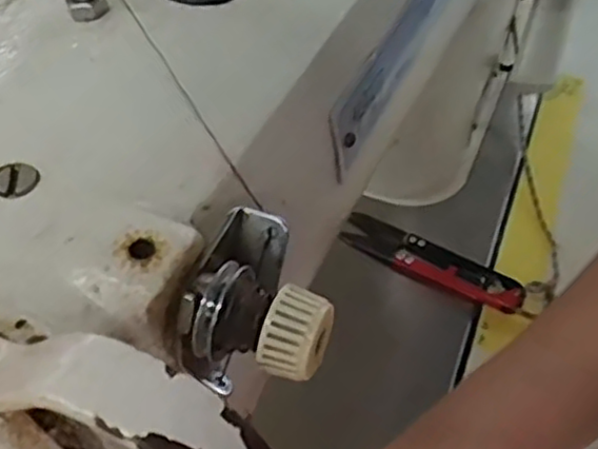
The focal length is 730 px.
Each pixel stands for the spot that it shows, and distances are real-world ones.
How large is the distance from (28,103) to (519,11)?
0.428 m

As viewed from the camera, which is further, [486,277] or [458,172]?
[458,172]

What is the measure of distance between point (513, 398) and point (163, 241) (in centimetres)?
15.3

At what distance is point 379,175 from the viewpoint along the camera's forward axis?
42.8 centimetres

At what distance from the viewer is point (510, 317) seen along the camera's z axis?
372 mm

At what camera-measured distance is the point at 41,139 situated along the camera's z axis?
13.0cm

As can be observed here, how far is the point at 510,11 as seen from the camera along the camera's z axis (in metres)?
0.486

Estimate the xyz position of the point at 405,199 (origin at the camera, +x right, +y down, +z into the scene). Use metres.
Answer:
(0.064, -0.015, 0.433)

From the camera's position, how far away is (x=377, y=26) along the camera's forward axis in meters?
0.182

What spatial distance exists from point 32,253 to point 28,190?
1.3 centimetres

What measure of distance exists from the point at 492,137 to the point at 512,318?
142 mm

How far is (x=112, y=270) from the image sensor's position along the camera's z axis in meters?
0.114

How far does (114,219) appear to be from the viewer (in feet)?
0.392

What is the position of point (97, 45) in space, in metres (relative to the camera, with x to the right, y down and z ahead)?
(-0.041, -0.036, 0.147)

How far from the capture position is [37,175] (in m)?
0.125

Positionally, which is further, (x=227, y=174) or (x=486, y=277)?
(x=486, y=277)

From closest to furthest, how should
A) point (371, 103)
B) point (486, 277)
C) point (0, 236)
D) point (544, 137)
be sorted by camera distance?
point (0, 236)
point (371, 103)
point (486, 277)
point (544, 137)

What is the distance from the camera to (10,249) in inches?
4.54

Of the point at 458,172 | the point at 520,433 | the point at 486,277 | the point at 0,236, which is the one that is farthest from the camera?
the point at 458,172

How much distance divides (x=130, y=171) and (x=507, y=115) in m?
0.381

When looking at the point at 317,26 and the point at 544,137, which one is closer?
the point at 317,26

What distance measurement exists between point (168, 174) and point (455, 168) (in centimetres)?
33.8

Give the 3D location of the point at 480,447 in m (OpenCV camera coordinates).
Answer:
(0.057, 0.070, 0.228)
